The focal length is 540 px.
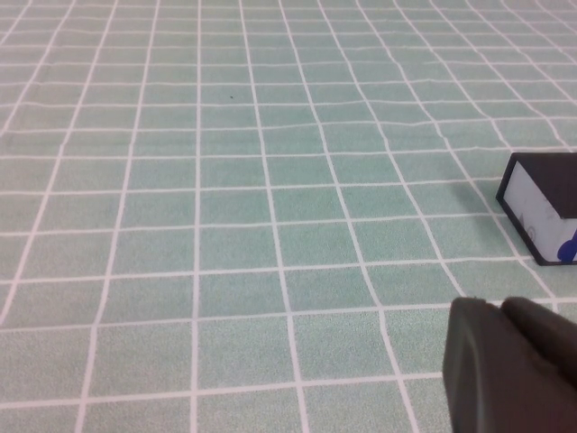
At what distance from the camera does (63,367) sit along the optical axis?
0.258 meters

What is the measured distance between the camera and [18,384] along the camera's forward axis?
0.250 m

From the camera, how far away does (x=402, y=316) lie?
0.948 feet

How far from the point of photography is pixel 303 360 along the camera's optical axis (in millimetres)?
265

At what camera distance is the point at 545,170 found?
33.4 cm

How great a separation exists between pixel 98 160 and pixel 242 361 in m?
0.205

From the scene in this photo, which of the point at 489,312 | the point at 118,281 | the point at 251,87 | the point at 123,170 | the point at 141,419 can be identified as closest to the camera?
the point at 489,312

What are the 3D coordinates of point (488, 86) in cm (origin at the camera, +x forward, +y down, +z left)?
(50.8, -12.8, -18.8)

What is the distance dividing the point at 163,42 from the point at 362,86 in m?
0.210

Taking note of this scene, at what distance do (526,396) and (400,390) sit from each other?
0.618ft

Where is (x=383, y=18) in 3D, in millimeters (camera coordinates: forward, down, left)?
(637, -239, -115)

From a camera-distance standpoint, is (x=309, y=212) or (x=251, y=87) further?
(x=251, y=87)

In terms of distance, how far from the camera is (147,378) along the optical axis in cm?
25.5

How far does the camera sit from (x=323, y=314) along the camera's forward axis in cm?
28.8

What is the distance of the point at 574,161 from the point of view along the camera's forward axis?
342mm

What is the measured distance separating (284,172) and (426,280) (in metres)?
0.132

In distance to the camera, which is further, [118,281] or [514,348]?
[118,281]

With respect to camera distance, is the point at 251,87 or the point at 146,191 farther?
the point at 251,87

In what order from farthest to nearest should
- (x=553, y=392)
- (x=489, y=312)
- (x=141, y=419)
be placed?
(x=141, y=419) > (x=489, y=312) > (x=553, y=392)

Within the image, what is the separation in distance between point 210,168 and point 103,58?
214 millimetres

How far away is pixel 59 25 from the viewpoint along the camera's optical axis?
583 mm

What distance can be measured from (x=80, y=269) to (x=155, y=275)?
42mm

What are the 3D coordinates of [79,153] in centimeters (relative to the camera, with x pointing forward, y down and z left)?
(39.8, -5.1, 14.9)
